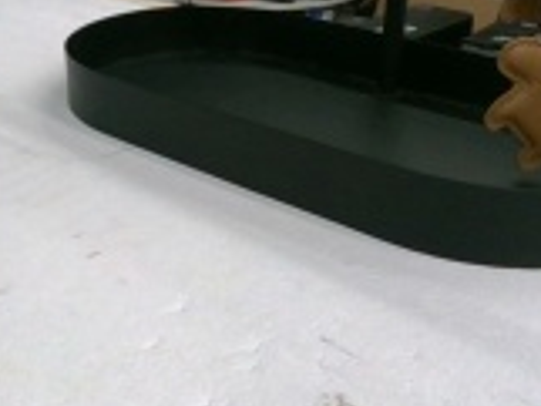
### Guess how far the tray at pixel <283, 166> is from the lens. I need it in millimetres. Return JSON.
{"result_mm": 280}

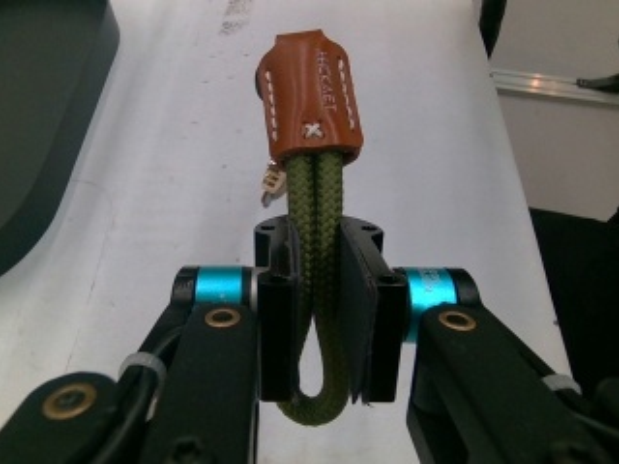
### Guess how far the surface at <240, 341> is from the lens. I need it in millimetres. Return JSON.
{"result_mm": 59}

